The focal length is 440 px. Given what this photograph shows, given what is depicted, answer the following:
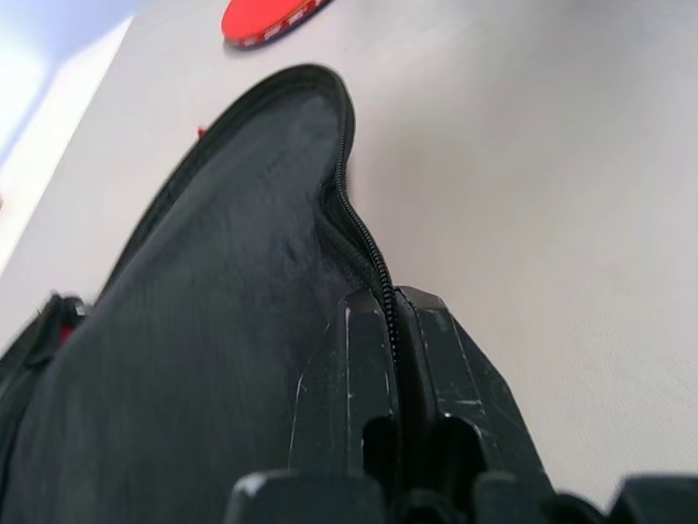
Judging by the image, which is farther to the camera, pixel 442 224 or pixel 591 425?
pixel 442 224

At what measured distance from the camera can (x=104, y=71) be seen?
56.6cm

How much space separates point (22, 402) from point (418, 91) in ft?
0.89

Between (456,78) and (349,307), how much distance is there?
0.18 metres

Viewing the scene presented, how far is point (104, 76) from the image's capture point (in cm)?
55.2

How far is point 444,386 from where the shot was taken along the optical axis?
6.4cm

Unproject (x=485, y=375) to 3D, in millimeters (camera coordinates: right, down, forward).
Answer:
(21, 17, 66)

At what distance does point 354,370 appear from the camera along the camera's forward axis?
65 millimetres

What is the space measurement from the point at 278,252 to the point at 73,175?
400 mm

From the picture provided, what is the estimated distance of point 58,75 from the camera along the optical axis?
2.258ft

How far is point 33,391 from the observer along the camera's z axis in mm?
236

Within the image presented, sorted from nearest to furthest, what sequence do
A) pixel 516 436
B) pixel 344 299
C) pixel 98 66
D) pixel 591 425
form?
pixel 516 436, pixel 344 299, pixel 591 425, pixel 98 66

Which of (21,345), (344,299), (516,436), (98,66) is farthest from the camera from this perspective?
(98,66)

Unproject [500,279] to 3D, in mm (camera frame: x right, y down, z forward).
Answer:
(54, 6, 153)

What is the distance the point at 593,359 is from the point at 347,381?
0.319 ft

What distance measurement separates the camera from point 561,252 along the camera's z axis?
0.484 feet

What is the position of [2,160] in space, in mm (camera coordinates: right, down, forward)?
(-496, -146, 612)

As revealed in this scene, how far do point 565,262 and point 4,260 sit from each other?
496 mm

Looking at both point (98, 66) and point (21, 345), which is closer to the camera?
point (21, 345)

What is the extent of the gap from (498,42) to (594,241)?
0.12 meters

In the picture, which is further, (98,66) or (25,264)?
(98,66)

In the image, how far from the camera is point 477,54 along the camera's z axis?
0.22 meters

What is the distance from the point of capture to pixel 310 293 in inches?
5.08
